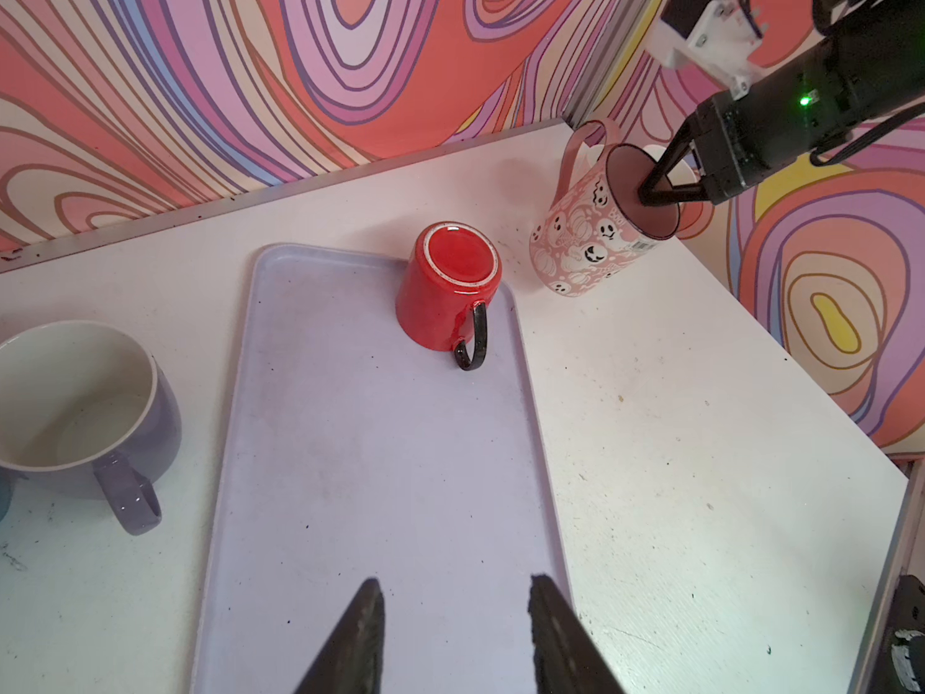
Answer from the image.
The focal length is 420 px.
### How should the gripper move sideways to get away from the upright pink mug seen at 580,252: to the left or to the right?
Left

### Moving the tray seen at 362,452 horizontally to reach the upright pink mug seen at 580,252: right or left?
Right

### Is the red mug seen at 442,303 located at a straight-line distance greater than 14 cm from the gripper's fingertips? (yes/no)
Yes

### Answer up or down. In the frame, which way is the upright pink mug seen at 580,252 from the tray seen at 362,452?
Up

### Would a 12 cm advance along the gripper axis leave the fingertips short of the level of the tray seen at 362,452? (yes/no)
Yes

